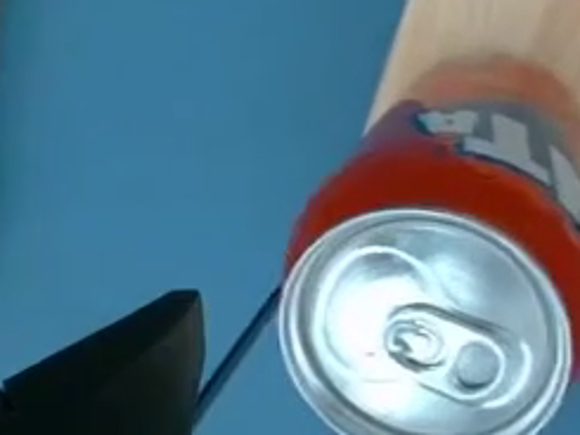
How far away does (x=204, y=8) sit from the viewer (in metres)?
0.298

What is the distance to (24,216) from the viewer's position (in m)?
0.367

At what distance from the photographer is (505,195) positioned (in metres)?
0.140

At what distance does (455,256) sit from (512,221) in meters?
0.012

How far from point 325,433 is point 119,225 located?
0.143m

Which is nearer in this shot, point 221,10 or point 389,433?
point 389,433

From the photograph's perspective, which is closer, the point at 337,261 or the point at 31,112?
the point at 337,261

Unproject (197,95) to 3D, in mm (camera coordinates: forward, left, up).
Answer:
(315, 37, 50)

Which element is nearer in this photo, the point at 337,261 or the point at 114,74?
the point at 337,261

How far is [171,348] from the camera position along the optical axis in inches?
3.71

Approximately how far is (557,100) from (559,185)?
9.4cm

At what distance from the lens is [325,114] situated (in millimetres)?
299

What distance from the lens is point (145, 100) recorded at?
1.061ft

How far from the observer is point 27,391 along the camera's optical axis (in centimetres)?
7.8

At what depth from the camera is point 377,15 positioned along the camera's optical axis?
277 mm

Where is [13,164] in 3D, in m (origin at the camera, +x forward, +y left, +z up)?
(0.358, 0.123, 0.024)

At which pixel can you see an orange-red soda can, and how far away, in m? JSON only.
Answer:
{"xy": [439, 315], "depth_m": 0.144}

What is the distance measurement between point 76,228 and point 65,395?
0.968ft
